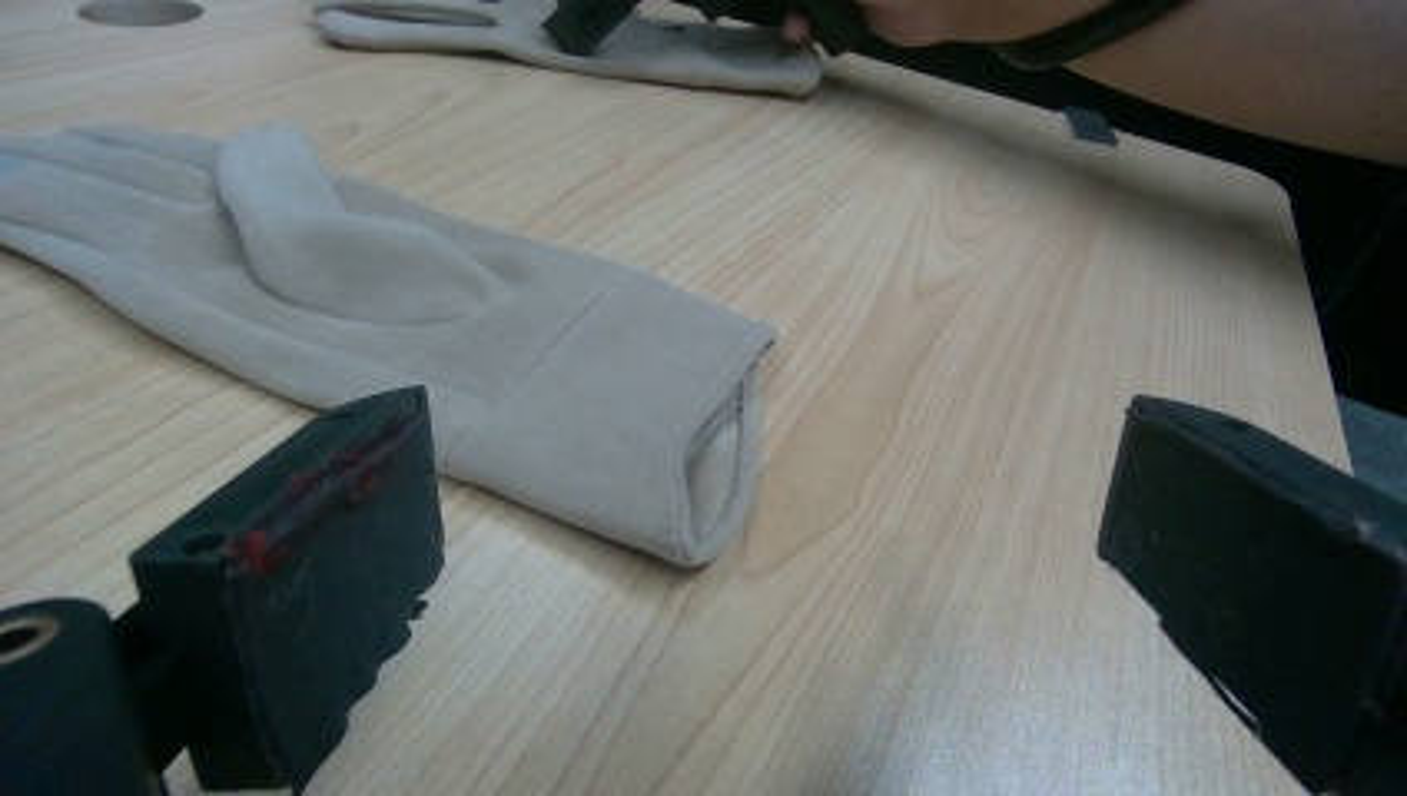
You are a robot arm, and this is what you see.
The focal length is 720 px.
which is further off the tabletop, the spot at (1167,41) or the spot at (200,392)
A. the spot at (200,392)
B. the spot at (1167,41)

B.

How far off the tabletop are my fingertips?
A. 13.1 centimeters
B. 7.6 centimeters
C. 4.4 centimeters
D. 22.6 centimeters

C.

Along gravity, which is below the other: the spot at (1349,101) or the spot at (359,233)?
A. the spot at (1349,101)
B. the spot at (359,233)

B.

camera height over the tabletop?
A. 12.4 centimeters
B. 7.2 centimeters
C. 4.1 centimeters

A.

